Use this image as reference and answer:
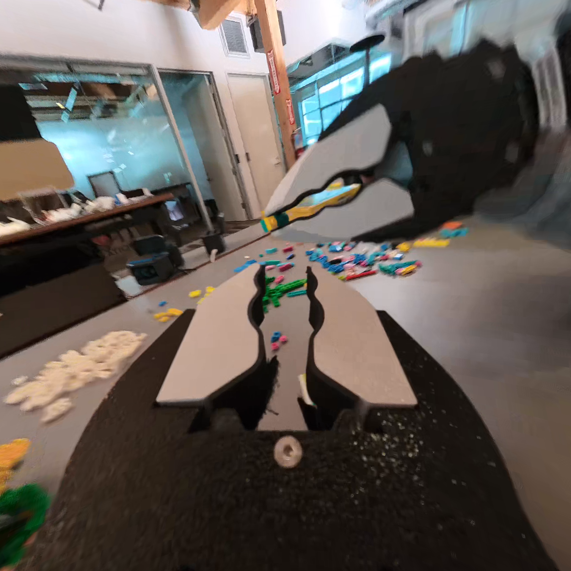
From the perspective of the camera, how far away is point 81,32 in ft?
8.919

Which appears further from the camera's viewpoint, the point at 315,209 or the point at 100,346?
the point at 315,209

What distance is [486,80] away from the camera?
121 mm

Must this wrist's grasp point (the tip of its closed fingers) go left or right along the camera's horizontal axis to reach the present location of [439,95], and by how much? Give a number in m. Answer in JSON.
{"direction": "right", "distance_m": 0.081}

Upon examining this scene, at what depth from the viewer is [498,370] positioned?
0.182 metres

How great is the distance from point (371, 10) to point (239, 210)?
3871 millimetres

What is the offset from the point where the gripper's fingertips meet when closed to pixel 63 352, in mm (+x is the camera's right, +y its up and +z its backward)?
(-313, -104, -194)

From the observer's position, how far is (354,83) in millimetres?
4788

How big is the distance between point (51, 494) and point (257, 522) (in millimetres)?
230

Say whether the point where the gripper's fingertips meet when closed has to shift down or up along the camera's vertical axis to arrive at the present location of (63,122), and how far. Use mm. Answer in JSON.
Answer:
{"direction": "up", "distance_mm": 1903}

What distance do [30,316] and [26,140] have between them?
4.158 feet

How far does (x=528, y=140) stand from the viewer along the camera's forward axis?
124 millimetres

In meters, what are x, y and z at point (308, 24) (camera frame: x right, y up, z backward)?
(0.363, 4.115, -3.778)

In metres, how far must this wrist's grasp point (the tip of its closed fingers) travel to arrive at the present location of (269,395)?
0.120

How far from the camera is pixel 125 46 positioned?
3.001m

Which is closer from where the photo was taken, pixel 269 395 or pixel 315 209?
pixel 269 395

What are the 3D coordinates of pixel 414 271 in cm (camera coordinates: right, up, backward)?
(18.1, 2.0, -33.8)

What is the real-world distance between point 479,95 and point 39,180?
5.824 feet

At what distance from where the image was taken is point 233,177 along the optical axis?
4.567 m

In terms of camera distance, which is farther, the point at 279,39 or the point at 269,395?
the point at 279,39

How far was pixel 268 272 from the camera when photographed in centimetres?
44.4

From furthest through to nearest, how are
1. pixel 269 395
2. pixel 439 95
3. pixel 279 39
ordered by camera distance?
pixel 279 39
pixel 269 395
pixel 439 95

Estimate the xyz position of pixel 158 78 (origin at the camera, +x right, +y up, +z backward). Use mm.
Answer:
(-1740, 2824, -3270)

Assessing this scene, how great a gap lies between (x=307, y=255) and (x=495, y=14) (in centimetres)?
643.8

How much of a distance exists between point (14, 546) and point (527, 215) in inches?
15.41

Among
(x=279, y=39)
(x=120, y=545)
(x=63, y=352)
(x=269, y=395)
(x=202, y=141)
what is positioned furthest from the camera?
(x=202, y=141)

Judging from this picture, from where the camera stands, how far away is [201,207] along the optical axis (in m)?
4.042
